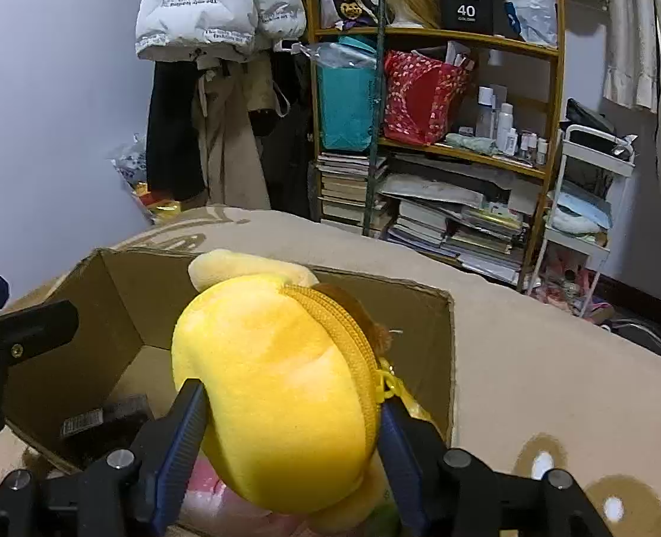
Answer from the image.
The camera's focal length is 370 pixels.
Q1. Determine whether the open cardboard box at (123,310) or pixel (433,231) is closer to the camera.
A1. the open cardboard box at (123,310)

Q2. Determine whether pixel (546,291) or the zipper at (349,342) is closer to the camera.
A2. the zipper at (349,342)

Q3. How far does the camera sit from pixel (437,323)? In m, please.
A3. roughly 0.198 meters

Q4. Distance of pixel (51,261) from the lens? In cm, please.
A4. roughly 98.2 centimeters

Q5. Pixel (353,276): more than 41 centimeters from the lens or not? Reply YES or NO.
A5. NO

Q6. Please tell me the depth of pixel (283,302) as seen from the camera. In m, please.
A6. roughly 0.104 meters

